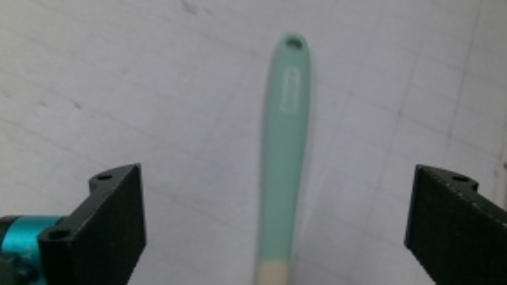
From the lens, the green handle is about 0.17 m away.
